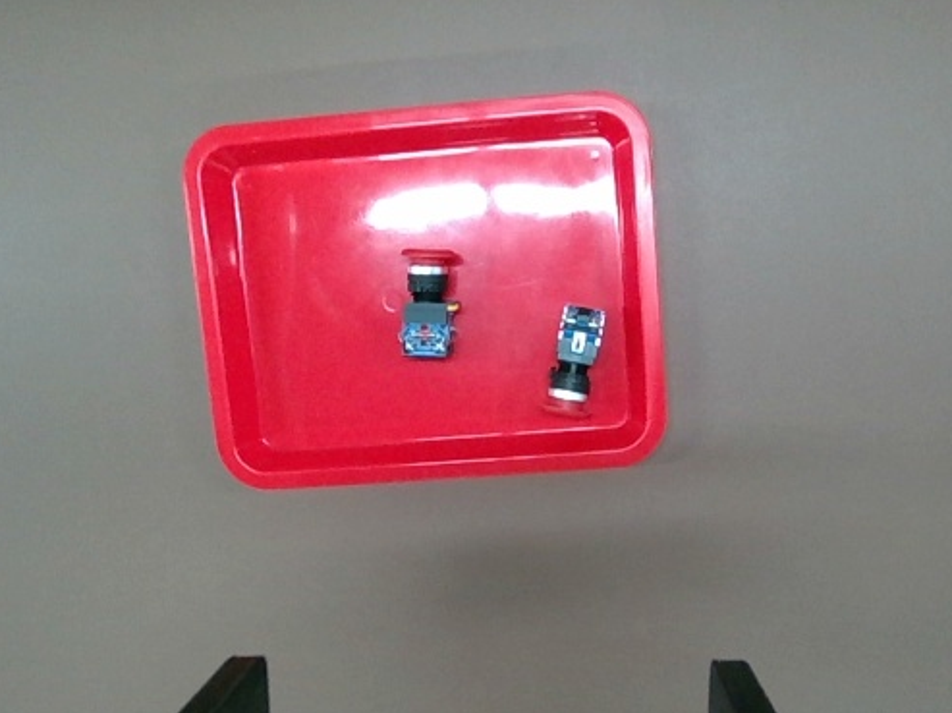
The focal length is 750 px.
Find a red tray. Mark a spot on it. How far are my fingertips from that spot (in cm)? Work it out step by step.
Where the fingertips would meet: at (492, 675), depth ≈ 16.4 cm
Red tray: at (311, 209), depth ≈ 55.7 cm
Forward = object depth − fingertip depth = 55.7 − 16.4 = 39.3 cm
Right of the fingertips ≈ -15.9 cm
Down from the fingertips ≈ -19.9 cm
Straight-line distance = √(forward² + right² + down²) = √(39.3² + (-15.9)² + (-19.9)²) = 46.8 cm
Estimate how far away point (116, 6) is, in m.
0.546
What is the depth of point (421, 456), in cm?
56.0
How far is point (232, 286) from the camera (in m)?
0.558
